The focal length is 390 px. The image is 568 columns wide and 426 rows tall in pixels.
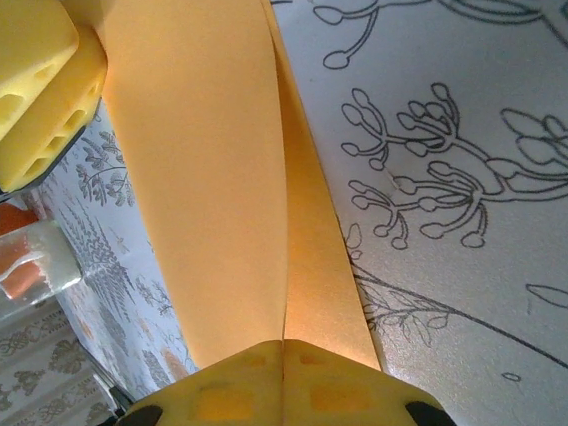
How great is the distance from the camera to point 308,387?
6.9 centimetres

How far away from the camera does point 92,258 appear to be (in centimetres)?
28.5

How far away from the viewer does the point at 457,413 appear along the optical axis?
82 mm

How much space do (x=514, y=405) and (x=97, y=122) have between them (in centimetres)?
16.7

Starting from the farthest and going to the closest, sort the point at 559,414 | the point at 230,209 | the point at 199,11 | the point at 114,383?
1. the point at 114,383
2. the point at 230,209
3. the point at 199,11
4. the point at 559,414

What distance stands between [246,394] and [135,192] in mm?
111

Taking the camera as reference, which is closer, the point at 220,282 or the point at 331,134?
the point at 331,134

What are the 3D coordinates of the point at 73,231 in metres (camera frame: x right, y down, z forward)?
(-0.162, 0.014, 0.296)

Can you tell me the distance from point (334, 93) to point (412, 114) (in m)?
0.015

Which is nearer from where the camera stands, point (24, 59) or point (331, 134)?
point (331, 134)

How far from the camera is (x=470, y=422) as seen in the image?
0.262 feet

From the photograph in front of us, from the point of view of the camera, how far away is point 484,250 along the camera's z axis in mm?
62

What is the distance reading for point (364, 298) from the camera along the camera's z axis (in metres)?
0.088

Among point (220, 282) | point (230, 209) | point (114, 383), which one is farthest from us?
point (114, 383)

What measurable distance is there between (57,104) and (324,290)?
10.7cm

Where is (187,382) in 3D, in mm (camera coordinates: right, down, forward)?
(-17, 31, 70)

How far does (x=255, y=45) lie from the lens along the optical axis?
0.259 feet

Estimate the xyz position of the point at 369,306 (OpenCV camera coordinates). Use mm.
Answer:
(19, 21, 88)

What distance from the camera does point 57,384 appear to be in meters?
0.691

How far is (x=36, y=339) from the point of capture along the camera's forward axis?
67.2cm

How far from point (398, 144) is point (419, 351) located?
0.147 feet

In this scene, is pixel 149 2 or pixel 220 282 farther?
pixel 220 282

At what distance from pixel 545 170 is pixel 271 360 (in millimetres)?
58
